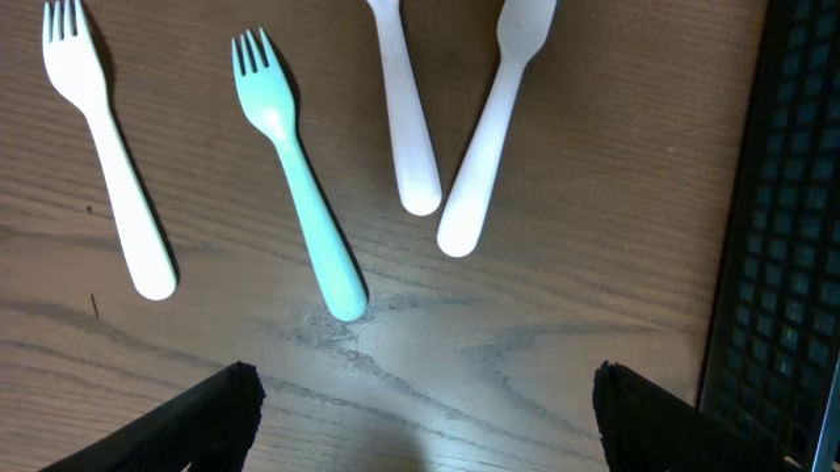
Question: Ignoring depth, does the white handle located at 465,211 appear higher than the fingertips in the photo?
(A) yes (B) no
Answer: (A)

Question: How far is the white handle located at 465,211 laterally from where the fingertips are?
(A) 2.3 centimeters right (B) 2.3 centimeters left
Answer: (A)

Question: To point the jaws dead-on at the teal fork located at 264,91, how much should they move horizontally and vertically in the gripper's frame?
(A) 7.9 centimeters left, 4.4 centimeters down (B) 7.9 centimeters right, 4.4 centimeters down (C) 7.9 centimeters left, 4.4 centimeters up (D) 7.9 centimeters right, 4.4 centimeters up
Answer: (C)

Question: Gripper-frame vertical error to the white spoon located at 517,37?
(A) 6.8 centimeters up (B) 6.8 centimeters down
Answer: (A)

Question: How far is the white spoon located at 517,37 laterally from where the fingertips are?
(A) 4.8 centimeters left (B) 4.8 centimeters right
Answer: (B)

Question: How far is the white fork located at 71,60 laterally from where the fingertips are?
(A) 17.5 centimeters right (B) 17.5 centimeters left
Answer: (B)

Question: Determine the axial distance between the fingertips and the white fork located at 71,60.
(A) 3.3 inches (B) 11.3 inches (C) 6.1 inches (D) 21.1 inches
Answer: (C)

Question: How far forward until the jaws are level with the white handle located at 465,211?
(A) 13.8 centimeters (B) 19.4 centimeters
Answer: (A)

